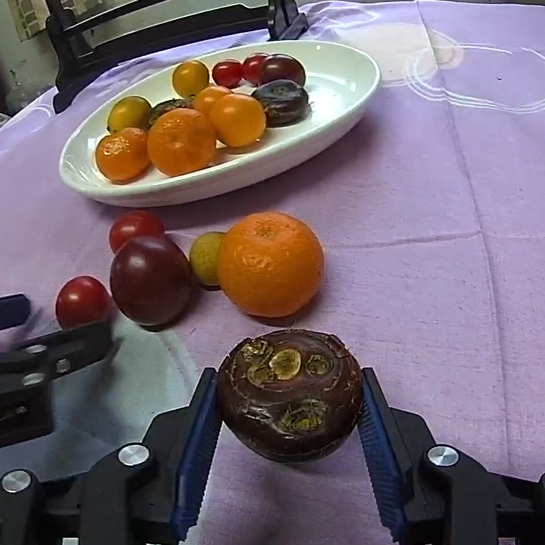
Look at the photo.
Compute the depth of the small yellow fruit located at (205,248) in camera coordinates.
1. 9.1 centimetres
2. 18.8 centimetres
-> 2
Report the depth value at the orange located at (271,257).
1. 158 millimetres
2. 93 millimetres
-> 1
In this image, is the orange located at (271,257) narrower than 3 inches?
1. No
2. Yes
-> 2
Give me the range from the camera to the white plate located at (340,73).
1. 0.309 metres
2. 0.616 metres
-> 1
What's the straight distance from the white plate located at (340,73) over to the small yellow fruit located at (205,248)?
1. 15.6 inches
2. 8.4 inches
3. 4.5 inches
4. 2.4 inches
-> 2
